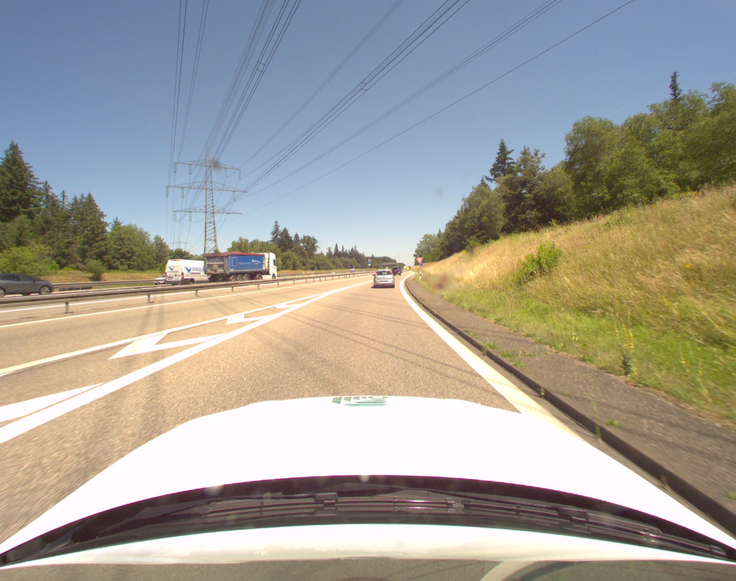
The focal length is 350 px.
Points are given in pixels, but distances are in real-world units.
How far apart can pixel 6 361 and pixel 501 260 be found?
19286 mm

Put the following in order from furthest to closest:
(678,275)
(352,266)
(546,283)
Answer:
(352,266), (546,283), (678,275)

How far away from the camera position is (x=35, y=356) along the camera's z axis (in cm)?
603

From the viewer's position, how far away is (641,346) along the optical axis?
5.39 m

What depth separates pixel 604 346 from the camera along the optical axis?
5.68m

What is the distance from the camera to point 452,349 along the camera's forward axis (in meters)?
6.70

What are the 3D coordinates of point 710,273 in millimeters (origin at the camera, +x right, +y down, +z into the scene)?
(6449, -335, 6781)

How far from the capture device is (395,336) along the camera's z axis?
7.83m

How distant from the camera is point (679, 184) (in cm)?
3425

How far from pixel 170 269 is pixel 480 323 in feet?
100

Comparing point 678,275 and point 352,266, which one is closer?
point 678,275

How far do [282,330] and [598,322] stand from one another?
6.72m

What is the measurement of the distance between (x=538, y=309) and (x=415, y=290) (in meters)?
13.1

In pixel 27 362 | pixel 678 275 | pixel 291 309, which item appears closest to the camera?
pixel 27 362

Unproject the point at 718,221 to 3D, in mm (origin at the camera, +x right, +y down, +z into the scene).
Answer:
(8380, -1670, 8543)

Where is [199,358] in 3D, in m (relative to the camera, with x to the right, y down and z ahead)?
(-2.85, 1.12, 5.81)

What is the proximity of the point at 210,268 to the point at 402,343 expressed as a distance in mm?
28502

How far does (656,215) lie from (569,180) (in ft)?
92.1

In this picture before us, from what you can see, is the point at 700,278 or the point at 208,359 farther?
the point at 700,278

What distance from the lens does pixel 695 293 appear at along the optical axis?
671 centimetres

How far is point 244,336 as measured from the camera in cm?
772

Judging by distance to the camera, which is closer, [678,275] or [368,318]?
[678,275]

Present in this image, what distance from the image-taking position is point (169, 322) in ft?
33.0
